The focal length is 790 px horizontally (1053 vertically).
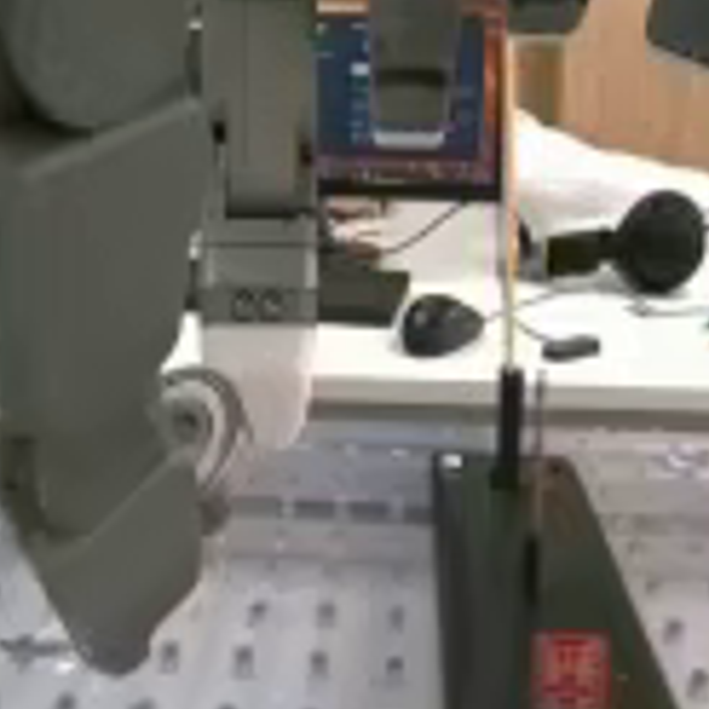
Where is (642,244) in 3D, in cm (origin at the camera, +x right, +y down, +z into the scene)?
(36.3, -10.4, 98.0)

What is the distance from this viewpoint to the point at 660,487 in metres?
0.376

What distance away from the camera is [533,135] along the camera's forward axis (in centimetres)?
107.4

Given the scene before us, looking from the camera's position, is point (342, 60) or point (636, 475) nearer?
point (636, 475)

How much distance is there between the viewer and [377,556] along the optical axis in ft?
1.052

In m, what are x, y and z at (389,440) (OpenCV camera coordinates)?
(0.018, 0.034, 0.418)

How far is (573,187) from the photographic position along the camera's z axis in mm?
1080

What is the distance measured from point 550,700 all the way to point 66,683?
14.8 cm

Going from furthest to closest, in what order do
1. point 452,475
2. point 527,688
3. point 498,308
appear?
point 498,308
point 452,475
point 527,688

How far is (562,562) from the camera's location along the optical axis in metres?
0.302

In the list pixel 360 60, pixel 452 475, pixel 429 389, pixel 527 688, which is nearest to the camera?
pixel 527 688

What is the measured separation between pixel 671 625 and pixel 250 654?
14.8cm

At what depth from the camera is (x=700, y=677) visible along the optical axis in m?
0.257

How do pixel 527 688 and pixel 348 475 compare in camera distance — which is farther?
pixel 348 475

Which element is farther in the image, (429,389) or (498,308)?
(498,308)

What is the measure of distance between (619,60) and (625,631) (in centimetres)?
243.0

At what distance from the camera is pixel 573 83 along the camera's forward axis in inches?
96.85

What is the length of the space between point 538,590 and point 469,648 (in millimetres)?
41

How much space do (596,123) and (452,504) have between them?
2.328 meters

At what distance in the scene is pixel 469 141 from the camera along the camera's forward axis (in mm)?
1015

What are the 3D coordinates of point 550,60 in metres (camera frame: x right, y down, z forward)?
(0.650, -0.735, 2.566)

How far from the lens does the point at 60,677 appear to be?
255 mm

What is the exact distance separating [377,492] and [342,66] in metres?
0.753
